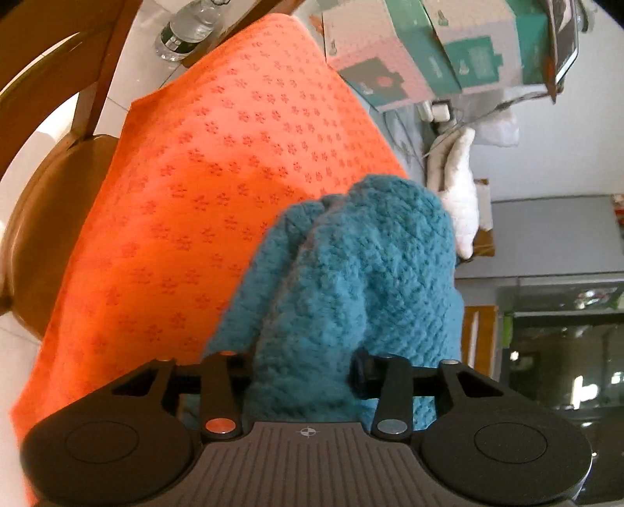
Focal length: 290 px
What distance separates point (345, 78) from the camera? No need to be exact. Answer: about 34 centimetres
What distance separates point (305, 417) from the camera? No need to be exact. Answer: about 9 centimetres
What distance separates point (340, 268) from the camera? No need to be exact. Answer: about 11 centimetres
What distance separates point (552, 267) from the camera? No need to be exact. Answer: about 113 centimetres
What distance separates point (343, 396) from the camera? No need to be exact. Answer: about 10 centimetres
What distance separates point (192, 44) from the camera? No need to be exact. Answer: about 78 centimetres
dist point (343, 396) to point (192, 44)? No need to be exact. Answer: about 120 centimetres
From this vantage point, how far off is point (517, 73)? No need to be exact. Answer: about 27 centimetres
